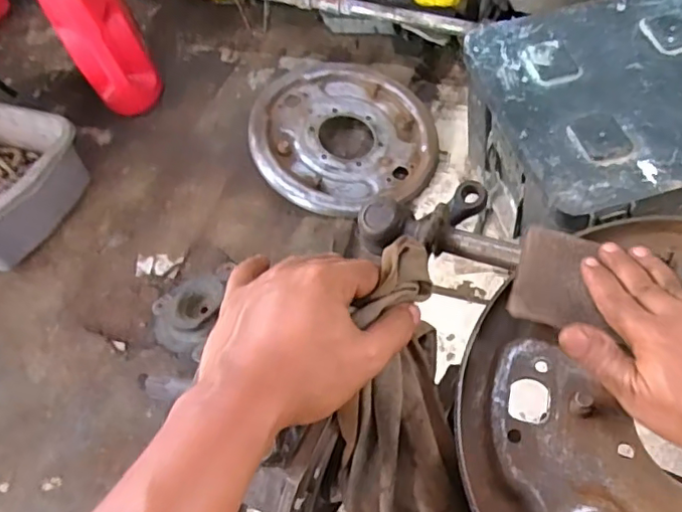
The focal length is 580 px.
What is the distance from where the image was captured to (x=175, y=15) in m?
1.259

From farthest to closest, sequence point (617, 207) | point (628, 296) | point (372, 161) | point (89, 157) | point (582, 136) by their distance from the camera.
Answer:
point (89, 157) > point (372, 161) > point (582, 136) > point (617, 207) > point (628, 296)

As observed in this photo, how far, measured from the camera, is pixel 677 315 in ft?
1.023

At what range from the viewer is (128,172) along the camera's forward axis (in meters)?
1.062

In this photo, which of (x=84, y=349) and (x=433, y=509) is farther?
(x=84, y=349)

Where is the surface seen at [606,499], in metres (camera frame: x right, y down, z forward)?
(0.152, 0.139, 0.304)

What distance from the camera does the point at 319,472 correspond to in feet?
1.207

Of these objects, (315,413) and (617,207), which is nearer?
(315,413)

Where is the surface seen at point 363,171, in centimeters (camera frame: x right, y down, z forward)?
(4.5, -13.3, 95.3)

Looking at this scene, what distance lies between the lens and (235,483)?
0.915ft

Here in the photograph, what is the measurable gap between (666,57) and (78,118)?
3.238 ft

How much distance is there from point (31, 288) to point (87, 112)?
1.265ft

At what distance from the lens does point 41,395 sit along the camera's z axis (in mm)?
849

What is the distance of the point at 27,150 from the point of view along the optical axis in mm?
1033

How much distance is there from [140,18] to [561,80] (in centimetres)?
87.5

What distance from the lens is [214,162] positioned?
1043mm

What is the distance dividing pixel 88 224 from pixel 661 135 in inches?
33.12

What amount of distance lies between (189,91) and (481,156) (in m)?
0.578

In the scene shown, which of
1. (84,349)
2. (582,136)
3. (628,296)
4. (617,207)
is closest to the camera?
(628,296)

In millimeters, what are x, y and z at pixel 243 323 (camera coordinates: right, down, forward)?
(-49, 37, 328)

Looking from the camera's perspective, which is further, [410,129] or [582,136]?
[410,129]

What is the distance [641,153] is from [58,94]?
1018mm

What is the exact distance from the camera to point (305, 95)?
3.283 feet
